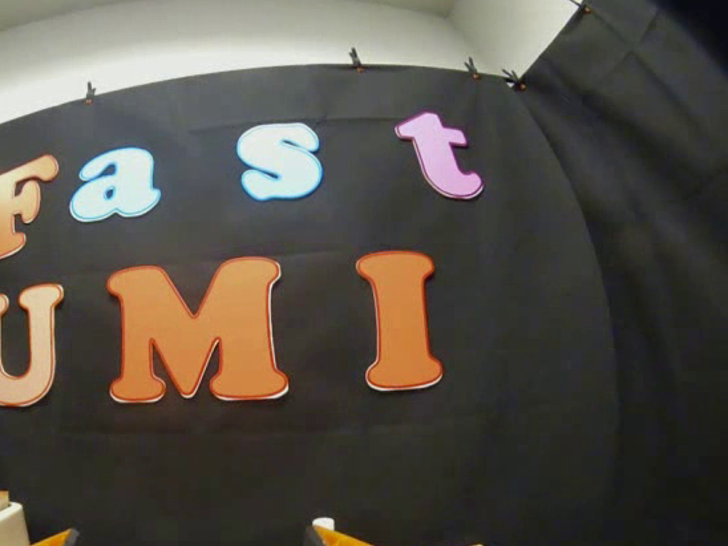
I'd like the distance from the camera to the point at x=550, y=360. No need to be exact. about 34 inches
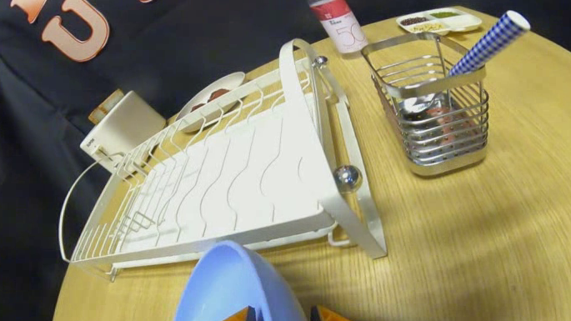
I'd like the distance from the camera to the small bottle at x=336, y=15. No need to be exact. about 14 inches
